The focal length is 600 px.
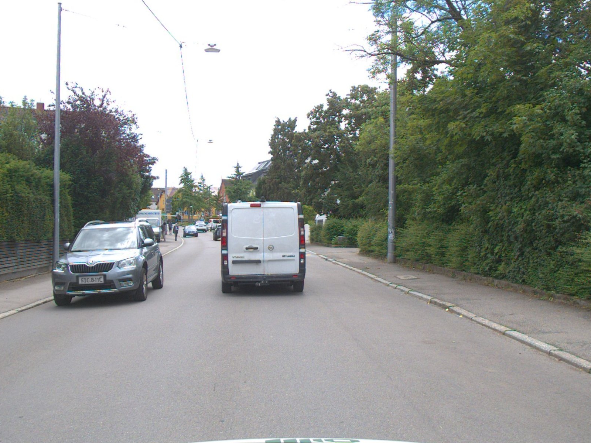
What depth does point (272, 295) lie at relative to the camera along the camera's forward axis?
1249cm

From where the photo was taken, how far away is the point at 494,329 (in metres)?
9.02

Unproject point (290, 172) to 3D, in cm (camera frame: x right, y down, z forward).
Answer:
(-57, -588, 7512)

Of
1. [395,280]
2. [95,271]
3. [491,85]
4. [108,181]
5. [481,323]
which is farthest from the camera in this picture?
[108,181]

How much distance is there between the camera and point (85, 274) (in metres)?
11.7

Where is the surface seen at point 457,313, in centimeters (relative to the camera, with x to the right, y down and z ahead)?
(284, 155, 1054)

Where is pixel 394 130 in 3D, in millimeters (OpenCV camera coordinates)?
(3837, -3380, 23200)

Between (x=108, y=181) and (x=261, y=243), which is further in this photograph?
(x=108, y=181)

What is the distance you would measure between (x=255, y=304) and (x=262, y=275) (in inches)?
39.5

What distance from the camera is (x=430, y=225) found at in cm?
1984

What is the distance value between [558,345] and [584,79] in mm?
6224

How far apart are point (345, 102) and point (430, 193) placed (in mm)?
26104

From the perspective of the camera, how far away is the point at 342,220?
39.5 metres

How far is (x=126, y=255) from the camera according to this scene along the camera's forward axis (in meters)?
12.2

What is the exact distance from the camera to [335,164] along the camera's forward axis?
43.8m

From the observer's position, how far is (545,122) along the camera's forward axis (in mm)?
11956

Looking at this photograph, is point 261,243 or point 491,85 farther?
point 491,85

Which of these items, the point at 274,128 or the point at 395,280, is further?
the point at 274,128

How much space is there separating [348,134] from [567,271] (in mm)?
35822

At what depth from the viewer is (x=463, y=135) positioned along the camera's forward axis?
15.2 meters

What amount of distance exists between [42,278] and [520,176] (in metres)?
12.9

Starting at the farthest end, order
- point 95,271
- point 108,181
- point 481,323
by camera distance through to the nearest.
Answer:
point 108,181 > point 95,271 > point 481,323

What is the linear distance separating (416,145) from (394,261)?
4583 millimetres
